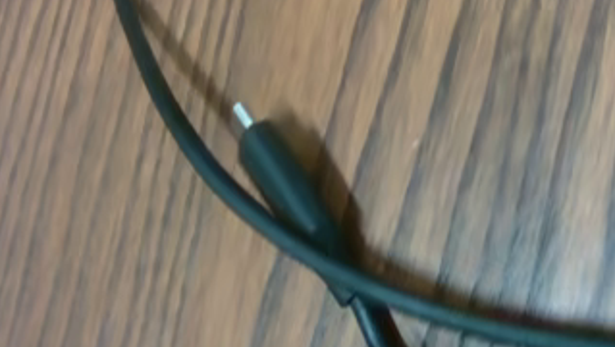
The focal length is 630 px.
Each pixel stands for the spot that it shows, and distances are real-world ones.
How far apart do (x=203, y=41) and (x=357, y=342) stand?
0.247ft

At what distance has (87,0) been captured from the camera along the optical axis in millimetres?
172

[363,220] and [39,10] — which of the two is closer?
[363,220]

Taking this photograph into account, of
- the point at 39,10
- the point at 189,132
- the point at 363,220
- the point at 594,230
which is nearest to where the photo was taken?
the point at 594,230

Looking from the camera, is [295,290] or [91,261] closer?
[295,290]

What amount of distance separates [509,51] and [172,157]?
0.076 m

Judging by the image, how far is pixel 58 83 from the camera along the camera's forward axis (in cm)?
17.2

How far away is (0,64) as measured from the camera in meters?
0.191

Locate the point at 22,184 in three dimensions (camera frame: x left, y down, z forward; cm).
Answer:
(7.3, 0.3, 17.2)

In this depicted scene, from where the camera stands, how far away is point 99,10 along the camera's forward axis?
6.62 inches

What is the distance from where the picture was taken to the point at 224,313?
0.405 ft

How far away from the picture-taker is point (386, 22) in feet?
0.376

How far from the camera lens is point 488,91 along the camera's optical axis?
0.100 m

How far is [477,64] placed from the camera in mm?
102

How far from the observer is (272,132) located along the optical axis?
0.397ft

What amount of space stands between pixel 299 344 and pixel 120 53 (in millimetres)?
88

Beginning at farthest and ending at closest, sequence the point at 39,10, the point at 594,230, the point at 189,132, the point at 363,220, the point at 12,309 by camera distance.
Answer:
the point at 39,10, the point at 12,309, the point at 189,132, the point at 363,220, the point at 594,230

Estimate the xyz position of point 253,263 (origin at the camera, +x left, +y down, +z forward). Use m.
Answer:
(0.010, 0.017, 0.122)

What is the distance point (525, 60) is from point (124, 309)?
0.097 m

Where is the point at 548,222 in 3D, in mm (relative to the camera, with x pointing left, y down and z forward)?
(-36, 7, 90)

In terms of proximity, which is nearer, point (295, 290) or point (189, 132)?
point (295, 290)

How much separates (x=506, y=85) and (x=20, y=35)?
146mm

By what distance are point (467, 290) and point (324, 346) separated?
2.8 centimetres
